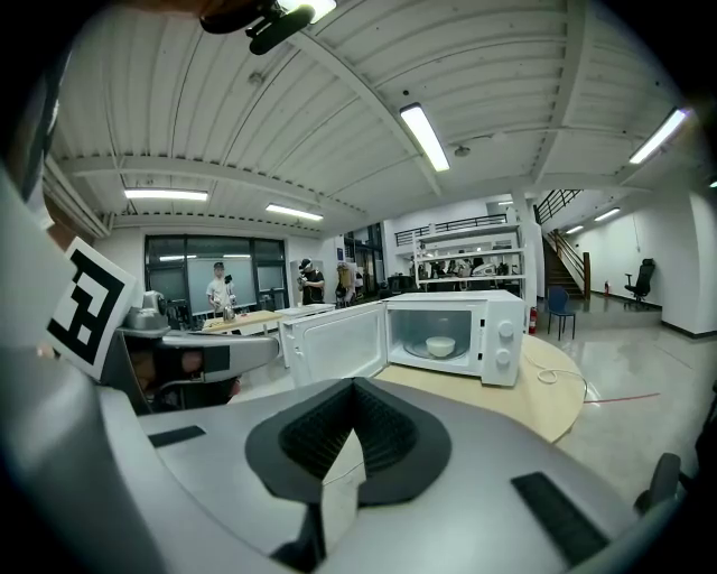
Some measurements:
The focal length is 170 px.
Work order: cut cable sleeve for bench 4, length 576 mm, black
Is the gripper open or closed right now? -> It's open, with a gap between the two black fingers.
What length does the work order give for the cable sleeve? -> The cable sleeve length is 576 mm.
Less than 20 cm between the lens and the microwave near (503, 335)? Yes or no? -> no
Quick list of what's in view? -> A white microwave with a bowl inside, wooden tables, chairs, shelves, a staircase, a few people, ceiling lights and a black-and-white marker.
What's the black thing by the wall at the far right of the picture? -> an office chair
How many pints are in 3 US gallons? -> There are 24 US pints in 3 US gallons.
